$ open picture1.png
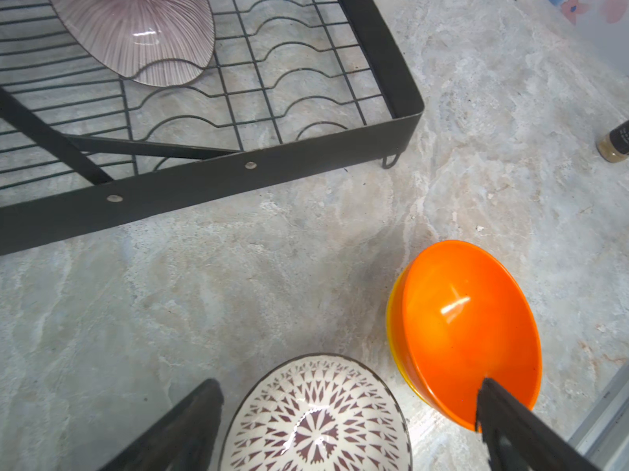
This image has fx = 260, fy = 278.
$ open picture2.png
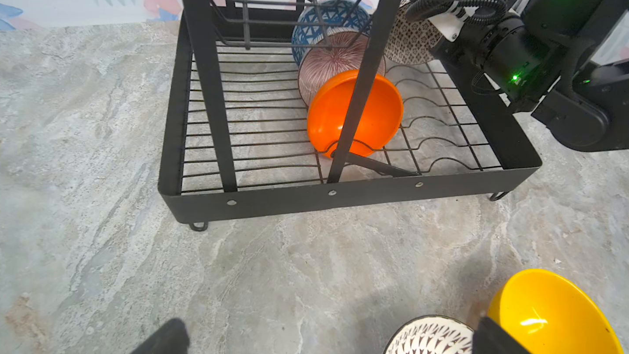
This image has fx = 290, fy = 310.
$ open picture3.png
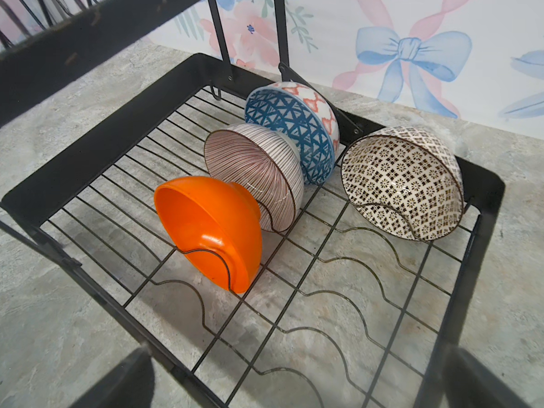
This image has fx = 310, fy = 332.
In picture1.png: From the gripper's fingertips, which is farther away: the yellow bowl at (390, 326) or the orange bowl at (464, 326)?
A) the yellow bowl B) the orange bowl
B)
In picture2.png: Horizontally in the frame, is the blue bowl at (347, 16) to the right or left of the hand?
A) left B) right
B)
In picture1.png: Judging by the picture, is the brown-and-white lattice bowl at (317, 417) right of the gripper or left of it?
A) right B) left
B)
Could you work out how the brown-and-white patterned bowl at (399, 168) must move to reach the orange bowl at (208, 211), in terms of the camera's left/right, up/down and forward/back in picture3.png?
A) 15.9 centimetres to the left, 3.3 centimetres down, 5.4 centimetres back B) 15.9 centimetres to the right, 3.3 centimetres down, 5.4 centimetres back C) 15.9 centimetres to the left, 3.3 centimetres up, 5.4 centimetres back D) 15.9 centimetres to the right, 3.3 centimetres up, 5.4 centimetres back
A)
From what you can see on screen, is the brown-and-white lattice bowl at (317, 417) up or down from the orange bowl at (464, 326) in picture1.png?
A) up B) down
B)
